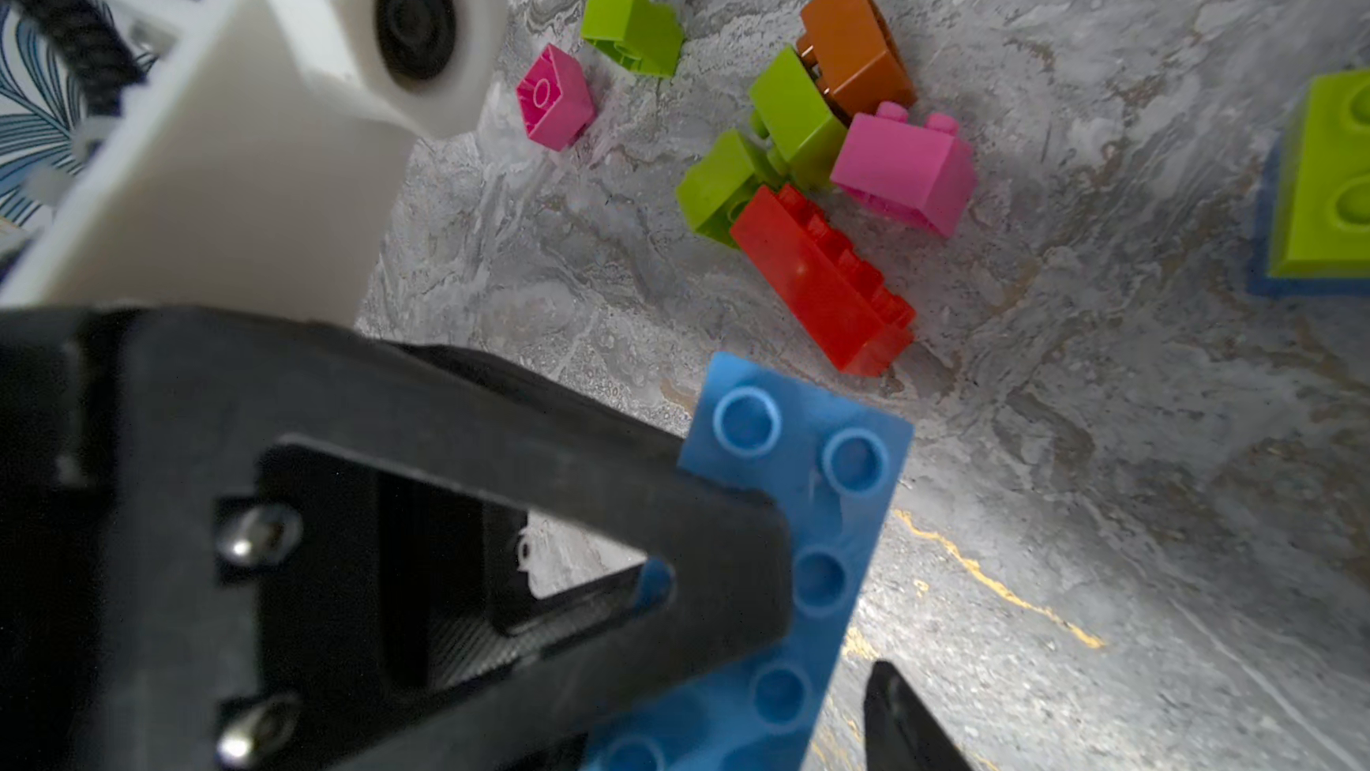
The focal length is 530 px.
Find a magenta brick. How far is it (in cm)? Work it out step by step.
Pixel: (902, 167)
Opposite edges: (846, 137), (973, 188)
Size in pixels = √((973 - 846)² + (188 - 137)²) = 137 px
Real size ≈ 4.1 cm
Distance from the camera = focal length × real size / size in pixels = 530 × 4.1 / 137 = 15.9 cm
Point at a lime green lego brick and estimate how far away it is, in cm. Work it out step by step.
Pixel: (628, 28)
Opposite edges: (585, 11), (683, 39)
Size in pixels = √((683 - 585)² + (39 - 11)²) = 102 px
Real size ≈ 4.2 cm
Distance from the camera = focal length × real size / size in pixels = 530 × 4.2 / 102 = 21.8 cm
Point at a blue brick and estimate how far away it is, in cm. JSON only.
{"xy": [703, 755], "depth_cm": 7.5}
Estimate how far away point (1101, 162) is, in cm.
14.8
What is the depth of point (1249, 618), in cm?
12.8
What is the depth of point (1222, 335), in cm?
13.2
